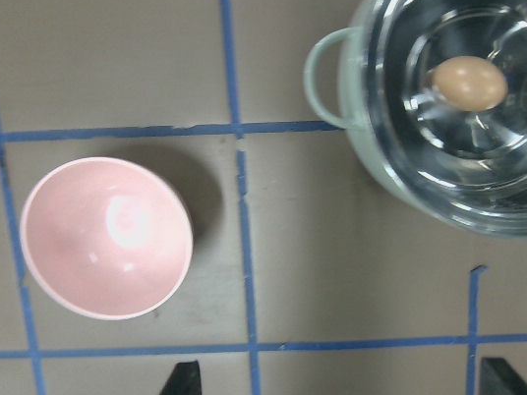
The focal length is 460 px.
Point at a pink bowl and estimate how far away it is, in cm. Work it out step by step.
Position in the image: (105, 227)
Opposite edges: (106, 157), (106, 318)
Apparent size = 318 − 157 = 161 px
True size ≈ 14.6 cm
Depth = focal length × true size / apparent size = 460 × 14.6 / 161 = 41.7 cm
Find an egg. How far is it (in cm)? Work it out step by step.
Position in the image: (472, 84)
Opposite edges: (432, 84), (506, 84)
Apparent size = 506 − 432 = 74 px
True size ≈ 5.8 cm
Depth = focal length × true size / apparent size = 460 × 5.8 / 74 = 36.1 cm
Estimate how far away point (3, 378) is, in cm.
50.1
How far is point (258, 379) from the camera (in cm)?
50.3
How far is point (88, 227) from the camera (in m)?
0.455
